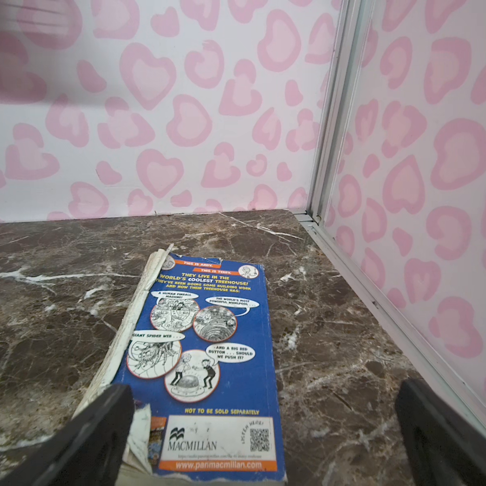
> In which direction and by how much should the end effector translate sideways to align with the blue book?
left: 1.9 inches
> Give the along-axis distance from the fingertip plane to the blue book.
~3.2 inches
